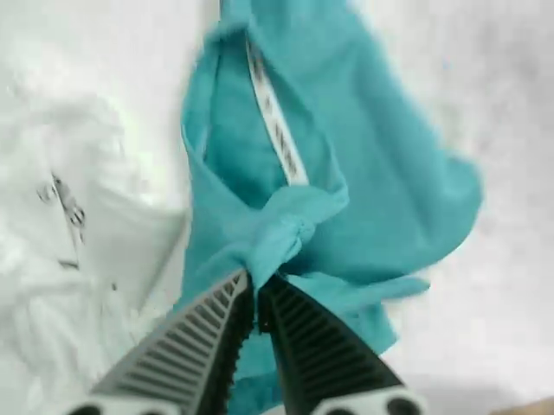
Operator: Looking at this photo, what's the depth of pixel (x=467, y=41)? (Unit: millimeters)
Robot: That's 189 millimetres.
Operator: Is the white shirt located at (x=87, y=225) less than 300 millimetres away from where the picture was taken?
Robot: yep
Operator: Tell me if pixel (x=144, y=137) is farther away than pixel (x=254, y=48).
Robot: yep
Operator: Give an estimate of the distance between pixel (x=144, y=137) and the white shirt located at (x=87, y=225). (Unit: millimeters)
Robot: That's roughly 68 millimetres.
Operator: Estimate the true distance between pixel (x=142, y=216) and pixel (x=518, y=122). (Unit: millimeters)
Robot: Just about 211 millimetres.
